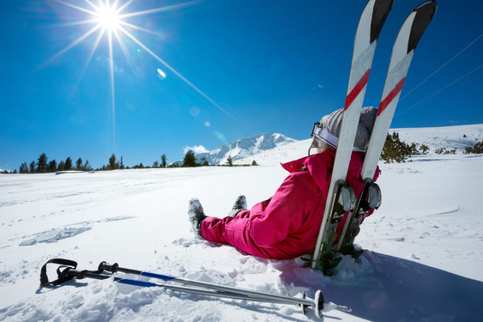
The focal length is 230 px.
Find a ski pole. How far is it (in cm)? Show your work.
Position in the image: (199, 291)
Endpoints: (43, 268), (349, 309)
Apparent size = sqrt((349 - 43)^2 + (309 - 268)^2) = 309 px
Real size: about 115.0 cm
Depth = focal length * real size / apparent size = 230 * 115.0 / 309 = 85.6 cm
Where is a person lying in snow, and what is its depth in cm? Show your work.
Position in the image: (290, 200)
Endpoints: (224, 243), (377, 111)
Apparent size = sqrt((377 - 224)^2 + (243 - 111)^2) = 202 px
Real size: about 97.4 cm
Depth = focal length * real size / apparent size = 230 * 97.4 / 202 = 110.9 cm
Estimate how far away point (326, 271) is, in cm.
101.4
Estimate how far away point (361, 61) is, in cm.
99.7
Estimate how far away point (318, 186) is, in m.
1.045
